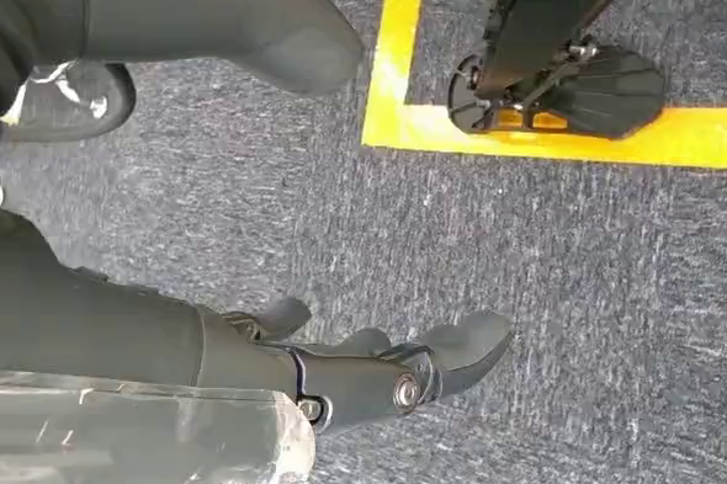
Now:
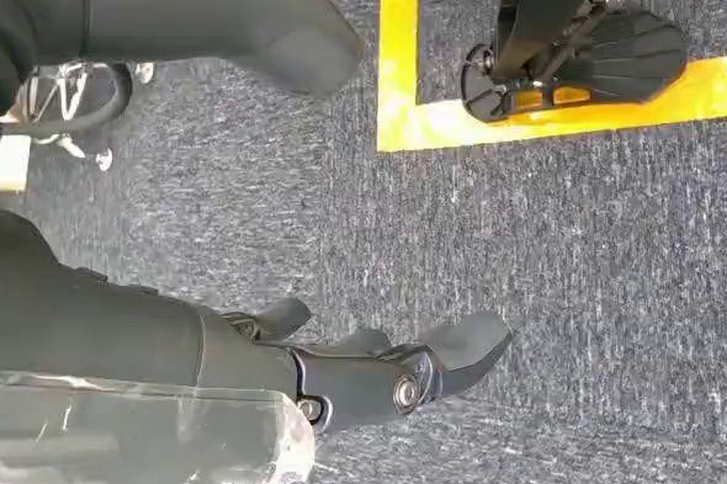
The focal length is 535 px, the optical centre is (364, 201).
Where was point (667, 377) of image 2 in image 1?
[594, 401]
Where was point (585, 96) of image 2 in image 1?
[563, 124]
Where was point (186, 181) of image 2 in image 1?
[176, 142]
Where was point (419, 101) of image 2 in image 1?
[408, 101]
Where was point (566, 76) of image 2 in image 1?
[547, 103]
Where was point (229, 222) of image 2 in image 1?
[212, 188]
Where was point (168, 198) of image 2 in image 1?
[156, 156]
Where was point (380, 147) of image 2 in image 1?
[364, 139]
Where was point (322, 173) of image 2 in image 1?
[306, 155]
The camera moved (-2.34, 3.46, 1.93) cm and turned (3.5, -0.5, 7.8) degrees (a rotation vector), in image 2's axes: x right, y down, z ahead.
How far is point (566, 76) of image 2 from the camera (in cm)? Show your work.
In image 1: (547, 103)
Lens distortion: small
Without the rotation = (547, 103) rotated by (-3.5, 0.5, -7.8) degrees = (538, 112)
Shift in y = 112 - 76 = 36 px
Pixels from centre = 112 - 201 = -89 px
Depth = (focal length × move down - pixels from centre × move ahead) / shift = (535 × 3.46 - (-89) × 1.93) / 36 = (1851.1 - (-171.77)) / 36 = 2022.87 / 36 = 56.2 cm
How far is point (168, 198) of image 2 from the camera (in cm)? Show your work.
In image 1: (156, 156)
Lens distortion: small
Without the rotation = (156, 156) rotated by (-3.5, 0.5, -7.8) degrees = (160, 217)
Shift in y = 217 - 198 = 19 px
Pixels from centre = 217 - 201 = 16 px
Depth = (focal length × move down - pixels from centre × move ahead) / shift = (535 × 3.46 - 16 × 1.93) / 19 = (1851.1 - 30.88) / 19 = 1820.22 / 19 = 95.8 cm
